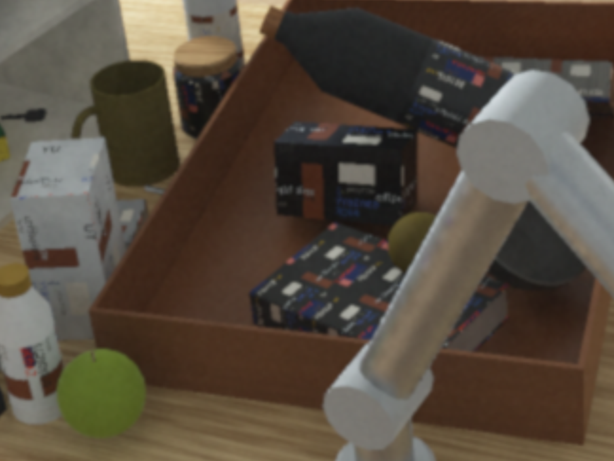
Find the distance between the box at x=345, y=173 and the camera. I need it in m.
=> ~1.37m.
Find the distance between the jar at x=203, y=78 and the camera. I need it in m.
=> ~1.53m.
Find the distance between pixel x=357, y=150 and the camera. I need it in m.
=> ~1.36m.
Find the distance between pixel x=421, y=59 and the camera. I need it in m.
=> ~1.38m.
